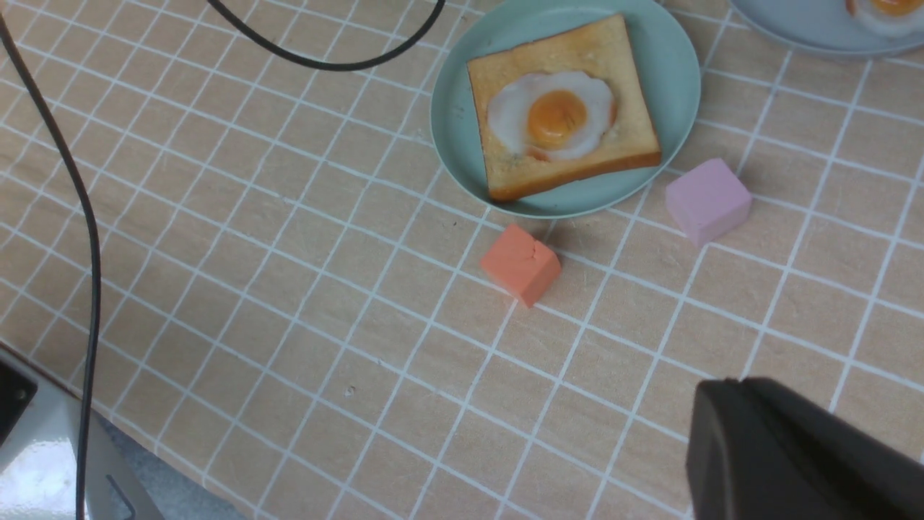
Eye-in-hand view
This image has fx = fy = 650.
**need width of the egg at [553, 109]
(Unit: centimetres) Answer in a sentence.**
The real width of the egg at [553, 109] is roughly 8.6 cm.

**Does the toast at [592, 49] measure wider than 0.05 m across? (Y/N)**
Y

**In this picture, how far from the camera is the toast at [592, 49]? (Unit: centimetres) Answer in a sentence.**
In camera coordinates, the toast at [592, 49] has a depth of 45.6 cm.

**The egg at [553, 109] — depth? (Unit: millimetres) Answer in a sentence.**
The egg at [553, 109] sits 439 mm from the camera.

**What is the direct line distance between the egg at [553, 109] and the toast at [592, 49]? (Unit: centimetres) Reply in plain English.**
Straight-line distance, the egg at [553, 109] to the toast at [592, 49]: 5.7 cm.

